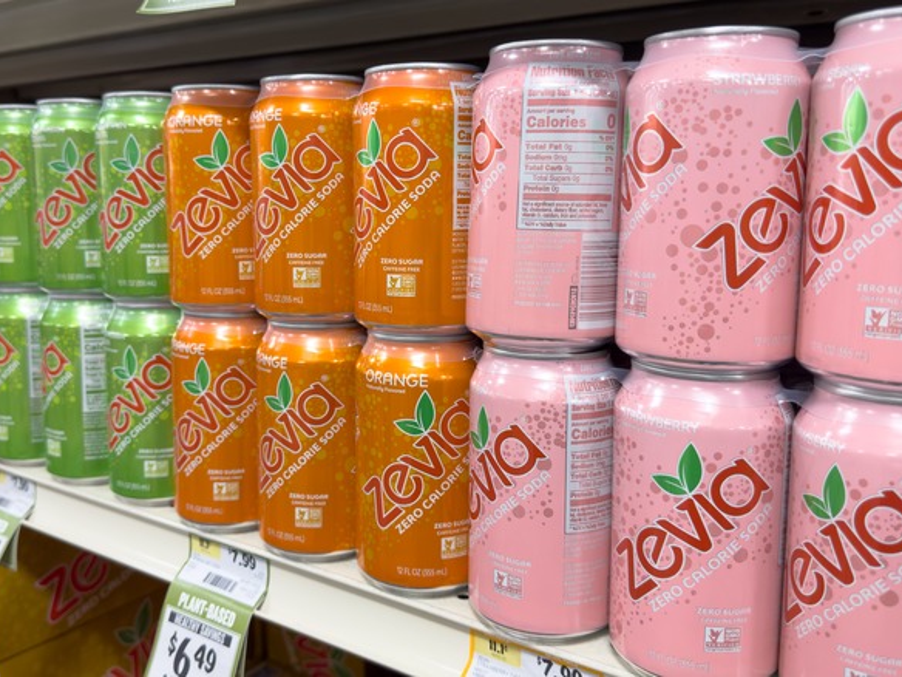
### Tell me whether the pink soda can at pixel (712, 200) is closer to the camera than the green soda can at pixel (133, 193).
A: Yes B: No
A

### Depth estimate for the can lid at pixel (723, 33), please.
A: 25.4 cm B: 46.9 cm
B

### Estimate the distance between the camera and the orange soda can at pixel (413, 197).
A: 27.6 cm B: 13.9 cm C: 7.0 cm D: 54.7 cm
D

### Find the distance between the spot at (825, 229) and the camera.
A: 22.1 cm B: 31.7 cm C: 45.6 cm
C

